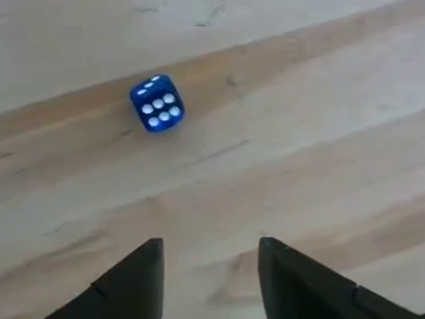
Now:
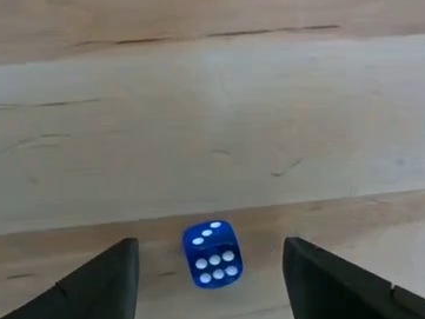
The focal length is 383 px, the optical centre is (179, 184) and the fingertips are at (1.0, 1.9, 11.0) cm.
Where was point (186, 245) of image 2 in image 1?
[133, 97]
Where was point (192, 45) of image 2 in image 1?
out of view
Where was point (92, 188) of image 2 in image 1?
[44, 62]
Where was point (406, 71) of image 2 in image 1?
out of view
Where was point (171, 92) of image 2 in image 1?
out of view
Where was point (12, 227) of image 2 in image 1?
out of view
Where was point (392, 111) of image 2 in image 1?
out of view
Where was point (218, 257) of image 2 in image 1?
[160, 100]
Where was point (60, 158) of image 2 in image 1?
[10, 38]
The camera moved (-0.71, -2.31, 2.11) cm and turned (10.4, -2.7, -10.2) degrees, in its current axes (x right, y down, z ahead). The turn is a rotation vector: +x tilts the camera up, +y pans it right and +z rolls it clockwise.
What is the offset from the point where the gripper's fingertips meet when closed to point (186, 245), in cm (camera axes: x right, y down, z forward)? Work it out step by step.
Match in image 1: (133, 97)
Lens distortion: small
With the camera's turn undone = (133, 97) rotated by (-10.4, 2.7, 10.2) degrees = (162, 163)
Disparity in y = 163 - 245 = -82 px
Pixels from centre = 163 - 184 = -21 px
Depth = (focal length · move down - pixels from centre · move ahead) / disparity = (383 · (-2.31) - (-21) · 2.11) / (-82) = (-884.73 - (-44.31)) / (-82) = -840.42 / (-82) = 10.2 cm
Right of the camera = (x - centre x) · depth / focal length = (186 - 179) · 10.2 / 383 = 0.2 cm
Down from the camera = (y - centre y) · depth / focal length = (245 - 184) · 10.2 / 383 = 1.6 cm
Offset = (right, down, depth) - fingertips = (0.2, 1.6, 10.2) - (1.0, 1.9, 11.0) = (-0.8, -0.3, -0.8) cm
Between the fingers? yes
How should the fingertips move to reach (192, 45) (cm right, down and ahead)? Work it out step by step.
Match in image 1: out of view, so can't triangulate
Depth by eye ≈ 9.2 cm
Right of the camera = (x - centre x) · depth / focal length = (192 - 179) · 9.2 / 383 = 0.3 cm
Down from the camera = (y - centre y) · depth / focal length = (45 - 184) · 9.2 / 383 = -3.3 cm
Offset = (right, down, depth) - fingertips = (0.3, -3.3, 9.2) - (1.0, 1.9, 11.0) = (-0.7, -5.2, -1.8) cm
Between the fingers? no
